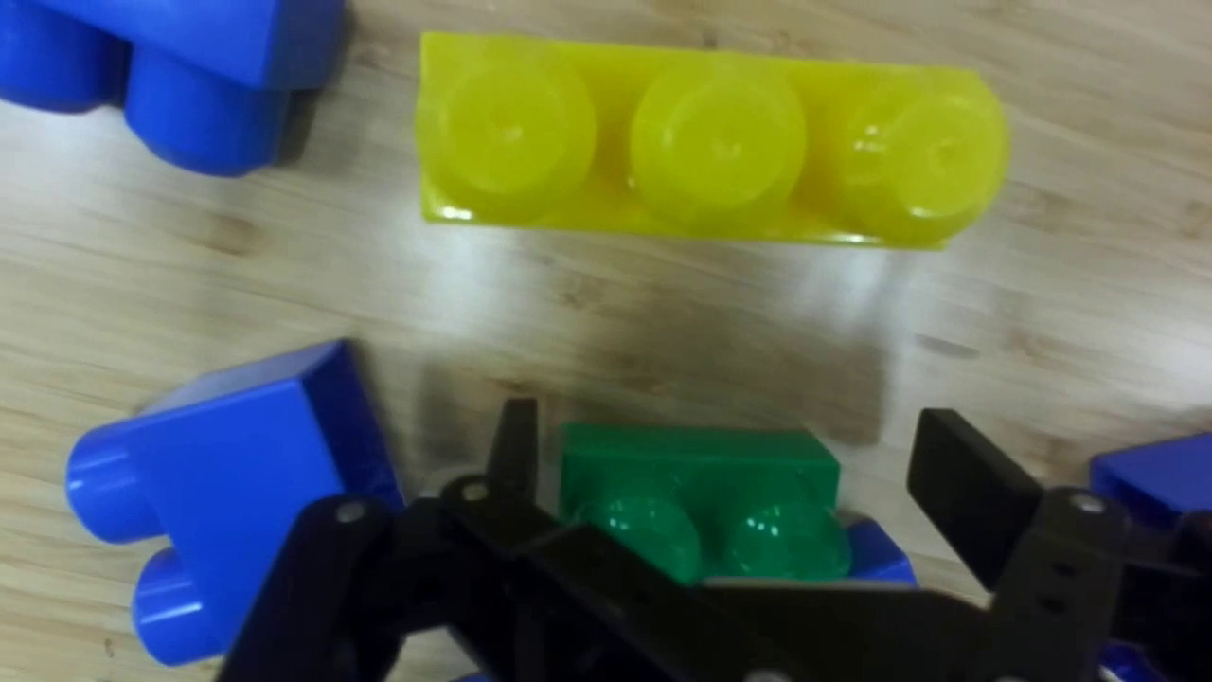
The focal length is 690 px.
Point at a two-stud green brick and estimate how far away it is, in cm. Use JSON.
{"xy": [713, 498], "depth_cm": 14.9}
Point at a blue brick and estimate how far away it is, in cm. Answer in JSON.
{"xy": [204, 472], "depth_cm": 13.5}
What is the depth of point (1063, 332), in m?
0.17
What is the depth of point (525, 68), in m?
0.10
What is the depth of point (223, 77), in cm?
11.6
